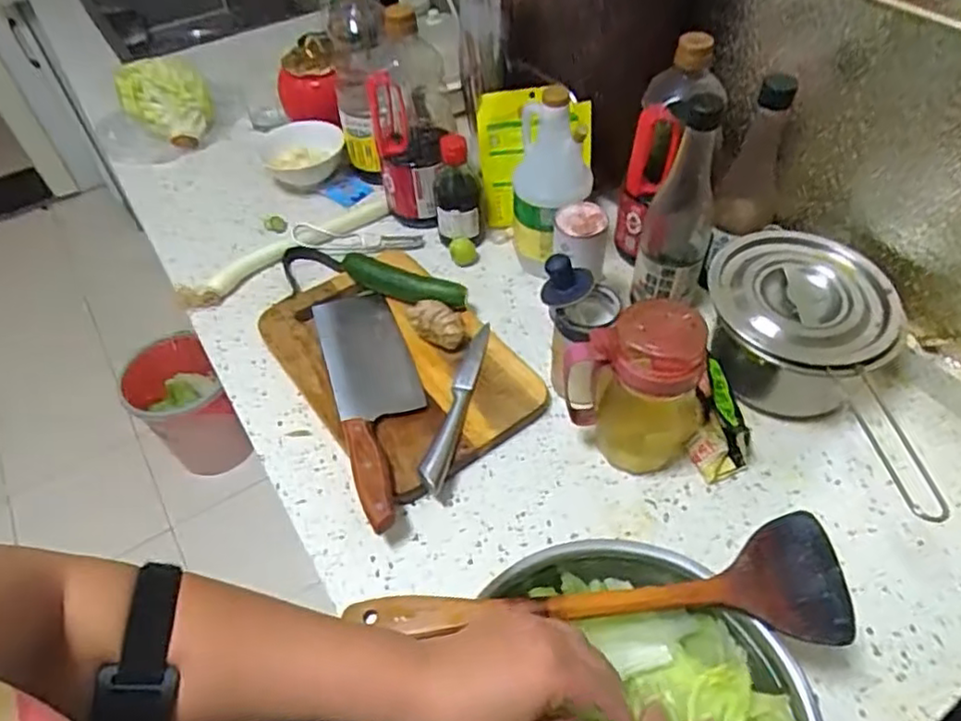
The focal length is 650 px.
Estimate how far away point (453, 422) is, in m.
0.64
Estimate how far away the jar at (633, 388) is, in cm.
57.4
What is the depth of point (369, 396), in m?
0.64
